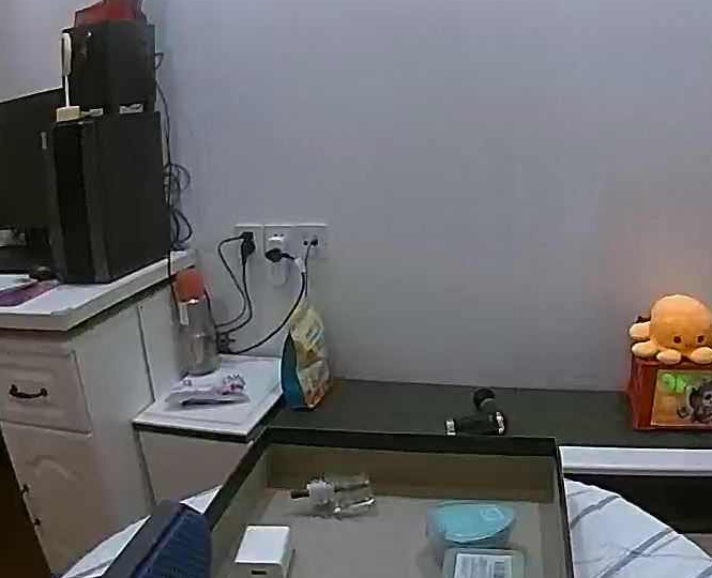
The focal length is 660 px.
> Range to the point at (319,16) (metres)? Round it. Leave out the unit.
1.46
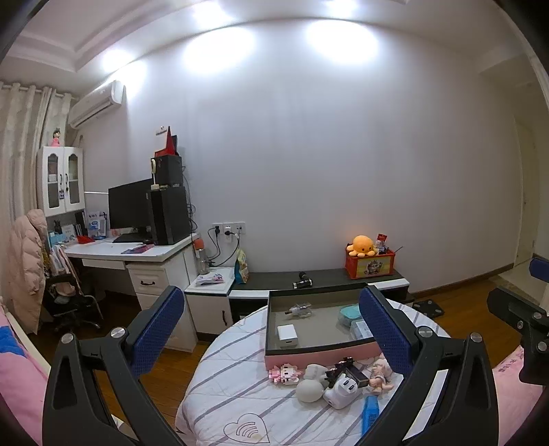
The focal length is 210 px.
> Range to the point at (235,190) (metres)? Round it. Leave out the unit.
1.48
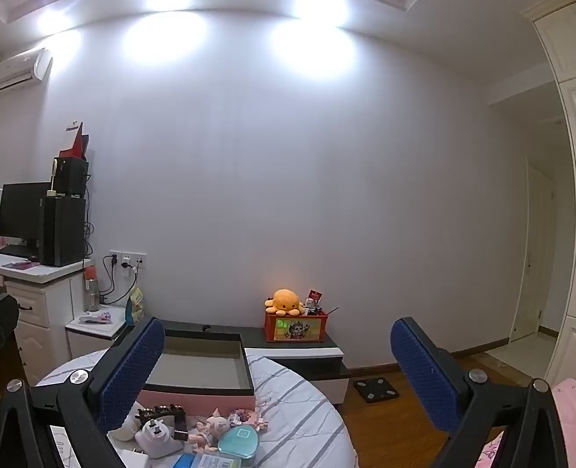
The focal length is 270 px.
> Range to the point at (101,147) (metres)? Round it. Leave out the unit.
1.32
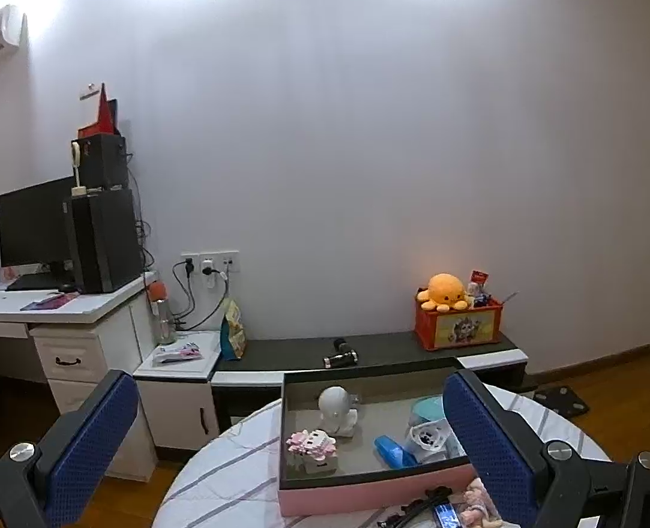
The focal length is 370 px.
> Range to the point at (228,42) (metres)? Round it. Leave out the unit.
1.29
